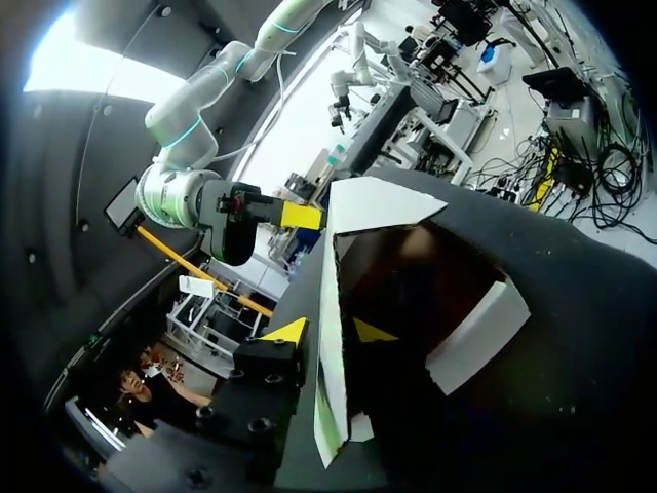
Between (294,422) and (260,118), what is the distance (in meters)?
5.00

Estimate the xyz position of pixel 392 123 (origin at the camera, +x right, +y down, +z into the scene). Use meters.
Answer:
(0.381, -0.717, 1.149)

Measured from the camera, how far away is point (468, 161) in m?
1.27

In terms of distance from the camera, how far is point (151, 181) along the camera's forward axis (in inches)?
11.28

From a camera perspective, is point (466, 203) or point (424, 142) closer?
point (466, 203)

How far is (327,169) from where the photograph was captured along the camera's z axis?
14.727ft

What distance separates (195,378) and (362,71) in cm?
441.3

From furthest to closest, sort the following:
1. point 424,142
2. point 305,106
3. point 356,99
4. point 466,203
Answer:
1. point 305,106
2. point 356,99
3. point 424,142
4. point 466,203

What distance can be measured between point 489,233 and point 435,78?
4.41m

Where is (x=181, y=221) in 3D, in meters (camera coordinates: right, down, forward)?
(-0.228, -0.030, 0.274)

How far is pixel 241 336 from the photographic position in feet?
9.45

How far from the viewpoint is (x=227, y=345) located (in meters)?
2.63

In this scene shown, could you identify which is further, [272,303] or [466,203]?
[272,303]

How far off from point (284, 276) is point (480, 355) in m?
4.90

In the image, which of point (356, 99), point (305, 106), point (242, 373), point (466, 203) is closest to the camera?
point (242, 373)

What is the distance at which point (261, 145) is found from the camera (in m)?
4.51

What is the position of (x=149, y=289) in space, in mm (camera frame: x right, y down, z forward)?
(-3306, 879, 2870)

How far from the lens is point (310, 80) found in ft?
12.94

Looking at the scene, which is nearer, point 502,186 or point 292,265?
point 502,186

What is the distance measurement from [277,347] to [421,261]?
0.15 m

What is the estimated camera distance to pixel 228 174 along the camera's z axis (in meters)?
4.45

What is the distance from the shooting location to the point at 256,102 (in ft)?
12.59

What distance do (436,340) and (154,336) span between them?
3804mm
